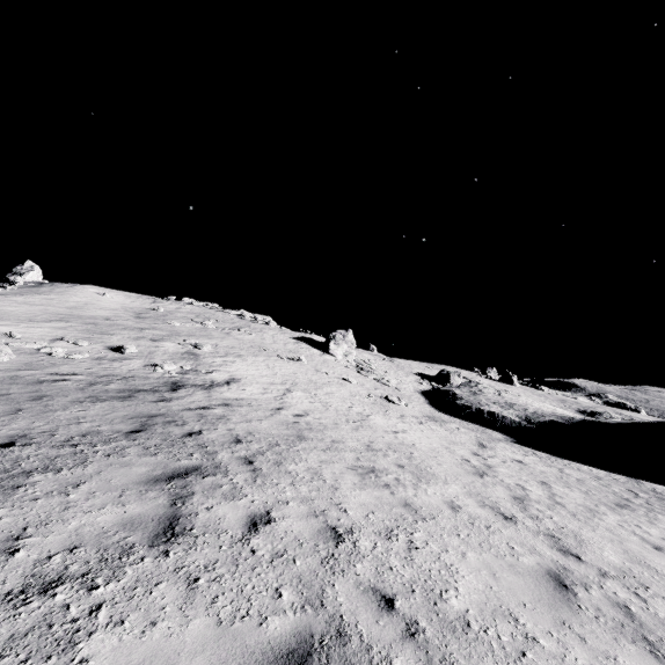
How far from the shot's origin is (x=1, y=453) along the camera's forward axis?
610 centimetres

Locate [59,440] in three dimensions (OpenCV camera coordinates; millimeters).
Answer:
(-5120, 2061, 7035)

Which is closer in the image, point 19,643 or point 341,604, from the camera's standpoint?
point 19,643

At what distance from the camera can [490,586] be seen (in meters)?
4.60

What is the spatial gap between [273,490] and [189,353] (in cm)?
1800

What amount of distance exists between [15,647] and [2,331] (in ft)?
65.2

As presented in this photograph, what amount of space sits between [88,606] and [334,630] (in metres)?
2.17

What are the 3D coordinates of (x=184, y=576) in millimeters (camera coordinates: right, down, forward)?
(-1511, 2515, 3834)

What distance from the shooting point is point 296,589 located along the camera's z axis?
12.8 ft

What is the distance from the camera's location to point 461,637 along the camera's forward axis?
11.7 feet

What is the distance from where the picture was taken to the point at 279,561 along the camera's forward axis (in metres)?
4.33

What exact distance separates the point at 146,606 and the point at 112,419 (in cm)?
665

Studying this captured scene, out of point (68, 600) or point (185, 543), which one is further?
point (185, 543)

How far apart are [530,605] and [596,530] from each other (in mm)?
4634

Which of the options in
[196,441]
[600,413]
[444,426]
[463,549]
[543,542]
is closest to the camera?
[463,549]

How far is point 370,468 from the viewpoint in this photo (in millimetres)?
8752

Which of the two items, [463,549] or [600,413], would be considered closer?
[463,549]

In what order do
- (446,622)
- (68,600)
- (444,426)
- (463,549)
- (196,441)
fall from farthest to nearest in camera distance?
(444,426) > (196,441) > (463,549) > (446,622) > (68,600)

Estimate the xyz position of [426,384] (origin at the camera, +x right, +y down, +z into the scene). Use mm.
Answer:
(10368, 5780, 40459)

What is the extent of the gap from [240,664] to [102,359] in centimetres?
1731

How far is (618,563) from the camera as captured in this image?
240 inches

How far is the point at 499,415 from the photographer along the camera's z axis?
1067 inches

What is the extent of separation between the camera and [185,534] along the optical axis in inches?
180
